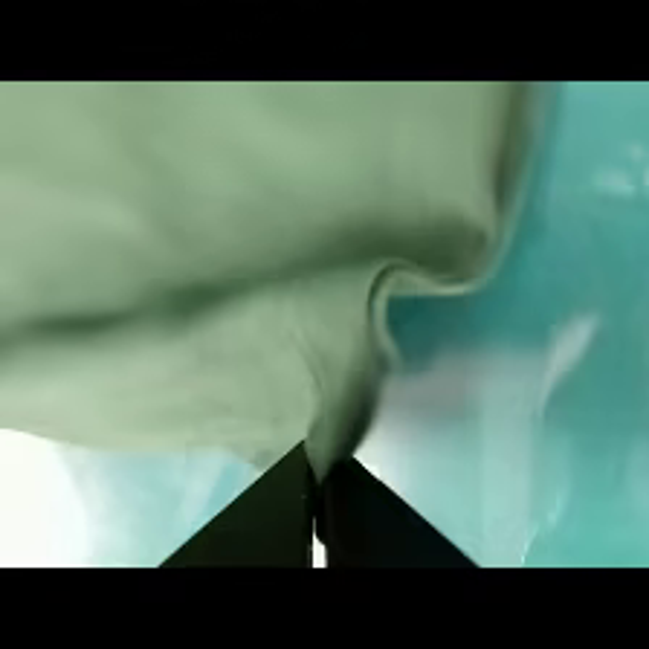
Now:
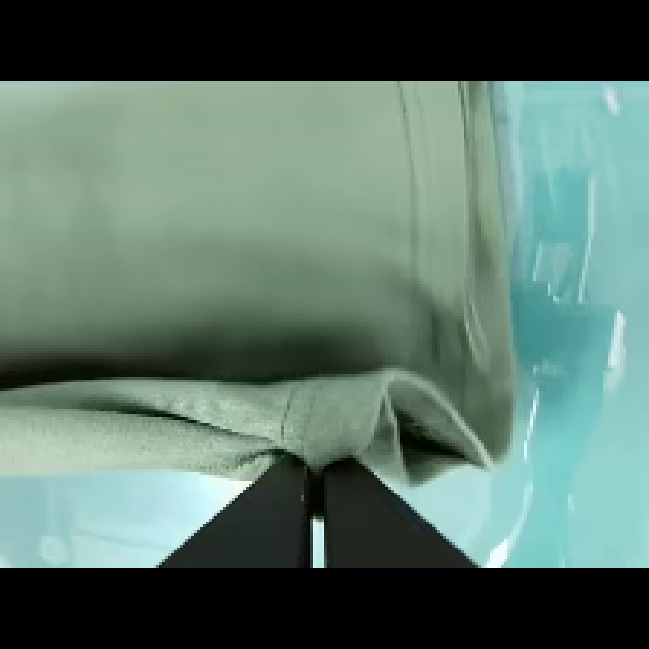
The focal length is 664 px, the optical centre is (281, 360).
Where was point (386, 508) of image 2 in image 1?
on the gripper
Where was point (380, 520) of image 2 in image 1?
on the gripper
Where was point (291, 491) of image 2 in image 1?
on the gripper
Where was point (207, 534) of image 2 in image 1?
on the gripper
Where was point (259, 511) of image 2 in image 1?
on the gripper
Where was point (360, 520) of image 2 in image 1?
on the gripper
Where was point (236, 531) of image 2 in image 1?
on the gripper
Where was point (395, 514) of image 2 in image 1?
on the gripper
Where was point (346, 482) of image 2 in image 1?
on the gripper
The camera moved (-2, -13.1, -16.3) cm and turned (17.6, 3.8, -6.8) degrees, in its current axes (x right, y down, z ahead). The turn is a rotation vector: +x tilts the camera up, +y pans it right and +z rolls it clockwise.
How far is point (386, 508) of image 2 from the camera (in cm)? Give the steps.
Match in image 1: it moves with the camera, so can't triangulate
Depth by eye ≈ 12.7 cm
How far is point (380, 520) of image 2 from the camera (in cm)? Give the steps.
Match in image 1: it moves with the camera, so can't triangulate
Depth by eye ≈ 12.2 cm
